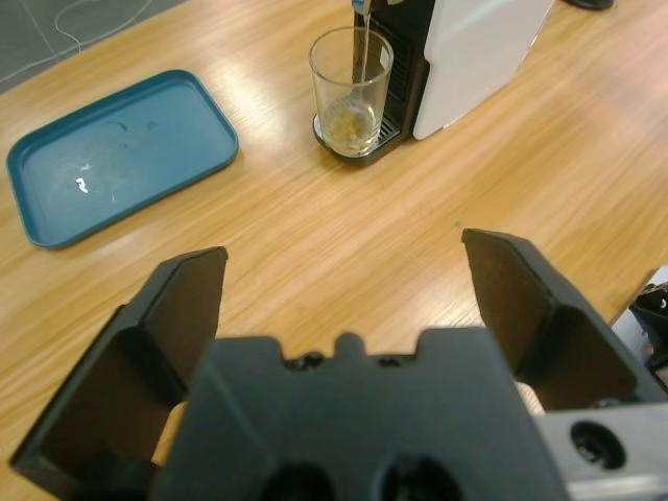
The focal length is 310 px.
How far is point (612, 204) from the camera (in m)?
0.343
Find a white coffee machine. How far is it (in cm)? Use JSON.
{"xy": [476, 52], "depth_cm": 29.6}
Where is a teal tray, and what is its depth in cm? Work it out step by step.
Position in the image: (120, 157)
Edges: (17, 205), (217, 105)
Apparent size = √((217 - 17)² + (205 - 105)²) = 224 px
True size ≈ 24.3 cm
Depth = focal length · true size / apparent size = 310 · 24.3 / 224 = 33.6 cm
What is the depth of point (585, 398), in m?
0.067
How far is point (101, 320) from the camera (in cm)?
29.0
